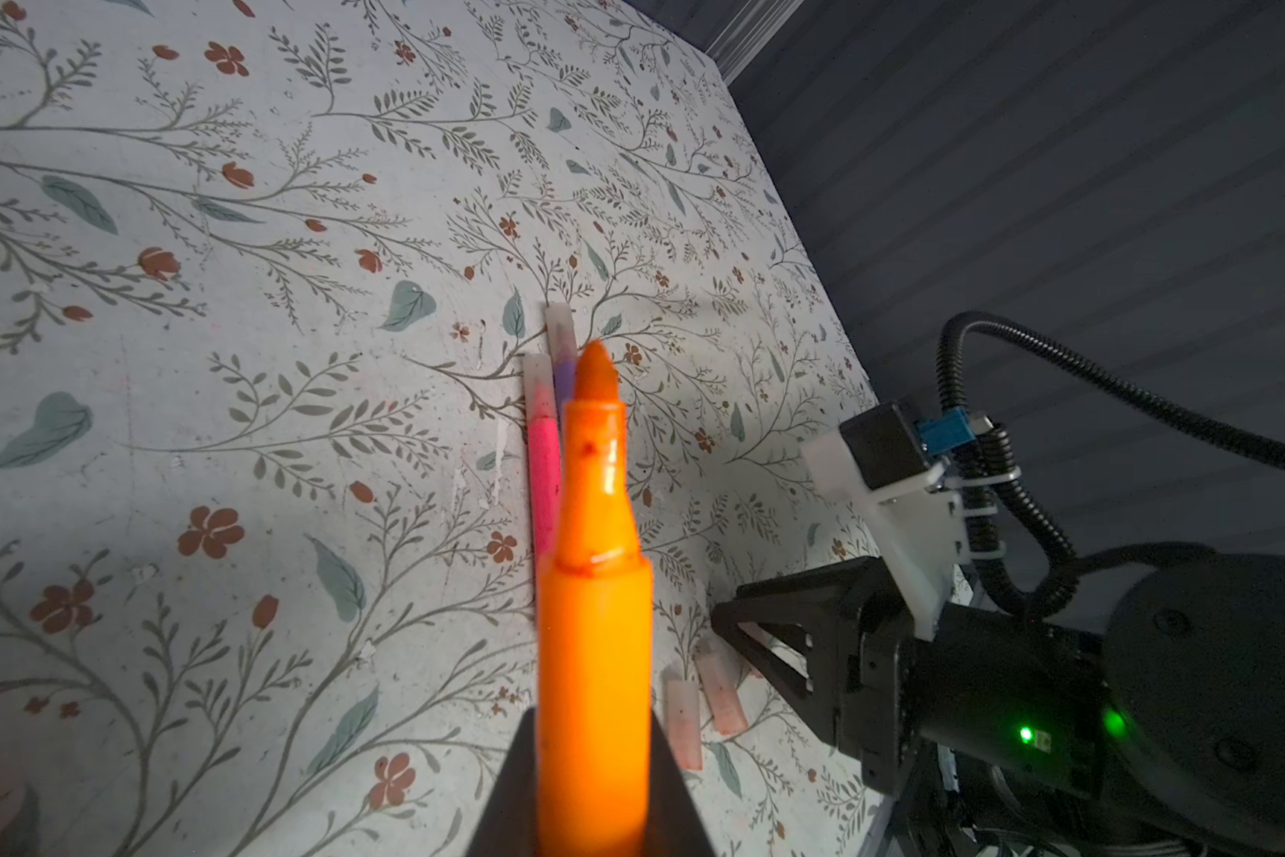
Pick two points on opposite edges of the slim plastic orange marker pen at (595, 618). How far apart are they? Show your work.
Physical size ≈ 1.4 cm
Edges: (538, 618), (651, 619)
Size in pixels = √((651 − 538)² + (619 − 618)²) = 113 px
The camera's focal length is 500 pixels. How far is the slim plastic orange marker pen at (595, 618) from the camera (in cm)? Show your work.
Distance = focal length × physical size ÷ size in pixels = 500 × 1.4 ÷ 113 = 6.2 cm
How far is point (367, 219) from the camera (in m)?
0.239
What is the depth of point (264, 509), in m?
0.172
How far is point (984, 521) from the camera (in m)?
0.206
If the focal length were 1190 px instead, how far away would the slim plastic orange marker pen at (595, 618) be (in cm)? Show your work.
Distance = focal length × physical size ÷ size in pixels = 1190 × 1.4 ÷ 113 = 14.7 cm
